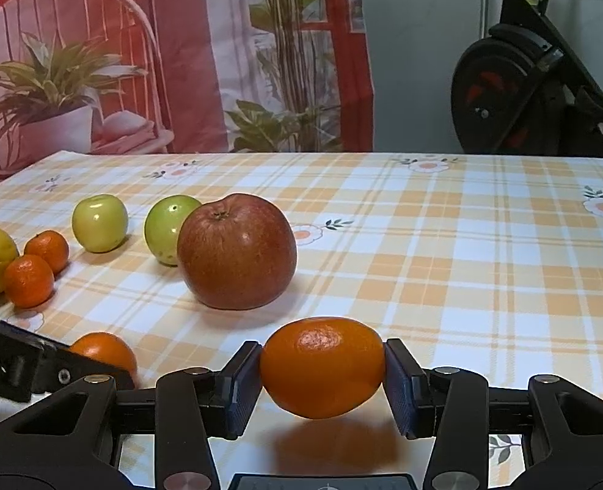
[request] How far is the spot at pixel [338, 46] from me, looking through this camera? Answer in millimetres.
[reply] 970 millimeters
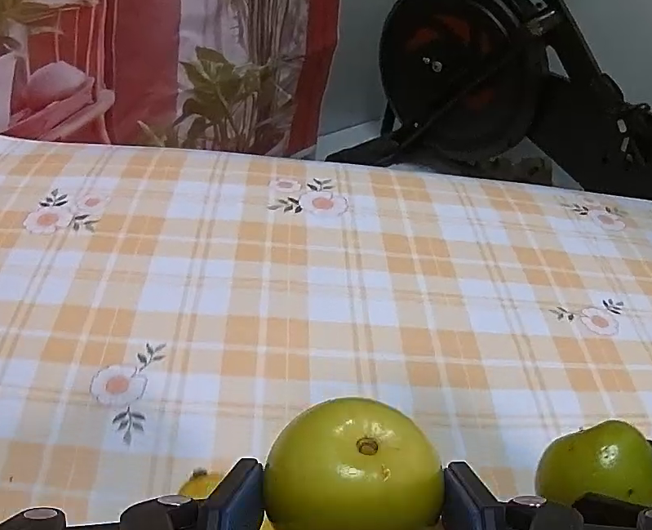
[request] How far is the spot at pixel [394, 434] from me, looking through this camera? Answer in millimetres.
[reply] 142 millimeters
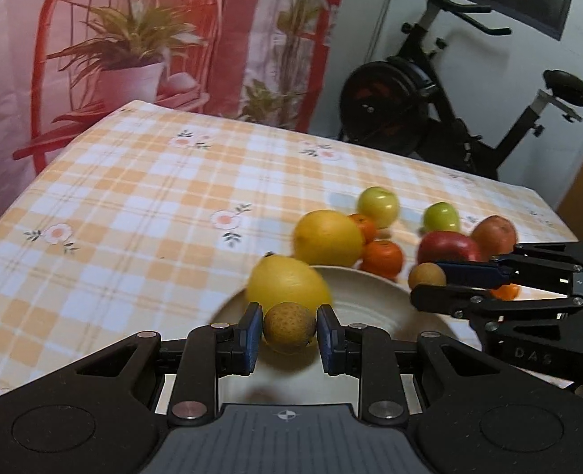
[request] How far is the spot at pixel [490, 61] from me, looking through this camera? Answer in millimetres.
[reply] 1175 millimeters
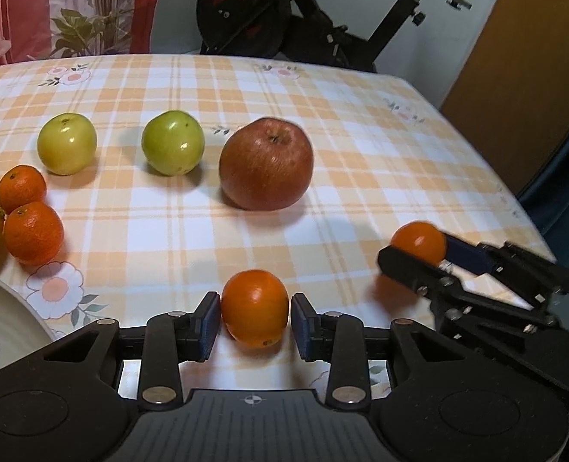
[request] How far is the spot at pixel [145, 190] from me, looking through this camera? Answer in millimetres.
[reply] 214 millimeters
